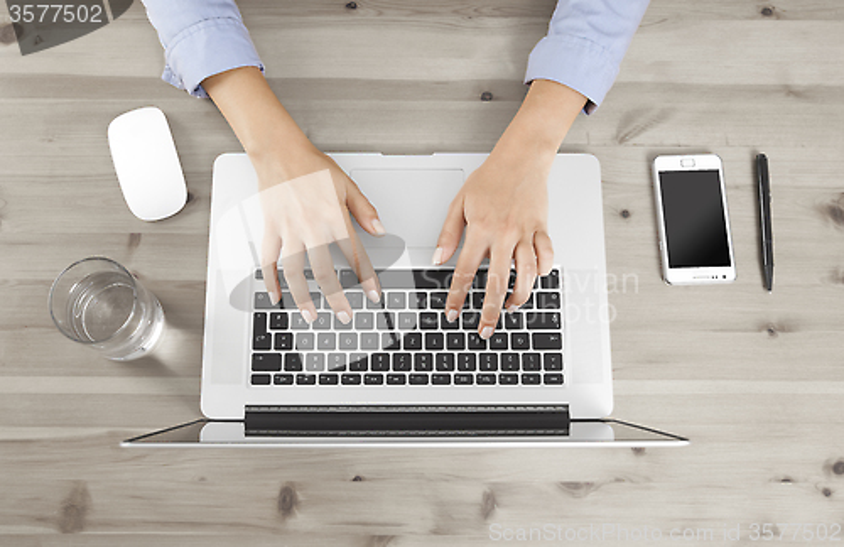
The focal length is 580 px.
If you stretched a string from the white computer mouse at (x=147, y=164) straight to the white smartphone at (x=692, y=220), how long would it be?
about 52.4 centimeters
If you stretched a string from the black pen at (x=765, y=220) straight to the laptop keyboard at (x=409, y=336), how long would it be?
about 35.5 centimeters
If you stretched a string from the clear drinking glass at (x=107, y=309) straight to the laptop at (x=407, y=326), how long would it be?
about 27.4 centimeters
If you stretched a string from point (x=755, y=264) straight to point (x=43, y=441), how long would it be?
about 67.5 centimeters
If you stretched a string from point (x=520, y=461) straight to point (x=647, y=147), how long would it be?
about 32.6 centimeters
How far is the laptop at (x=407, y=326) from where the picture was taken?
about 51.7 centimeters
